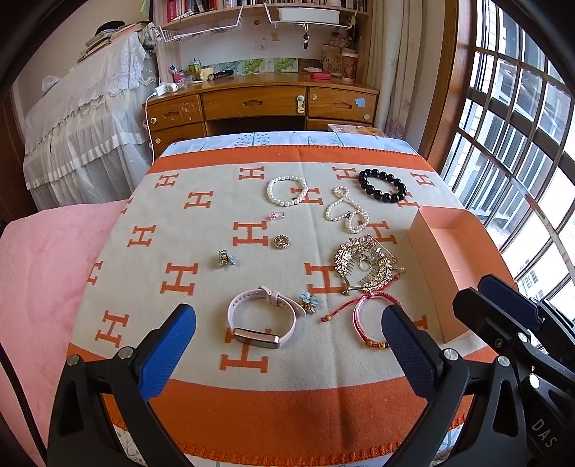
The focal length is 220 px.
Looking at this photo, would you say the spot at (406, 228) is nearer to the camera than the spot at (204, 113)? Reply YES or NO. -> YES
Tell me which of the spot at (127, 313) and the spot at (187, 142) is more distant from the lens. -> the spot at (187, 142)
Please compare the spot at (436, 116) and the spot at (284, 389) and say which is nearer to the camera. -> the spot at (284, 389)
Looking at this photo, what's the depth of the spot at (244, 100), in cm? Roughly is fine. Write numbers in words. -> eighty-six centimetres
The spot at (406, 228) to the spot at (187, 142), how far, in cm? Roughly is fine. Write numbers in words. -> fifty-five centimetres
